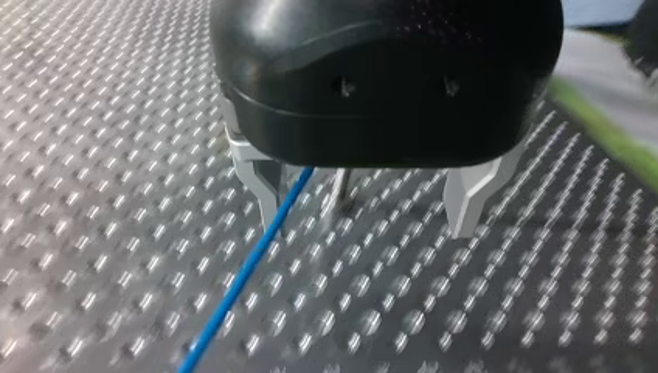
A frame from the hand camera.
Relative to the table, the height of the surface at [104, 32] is 0.0 centimetres.
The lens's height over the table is 14.9 centimetres.
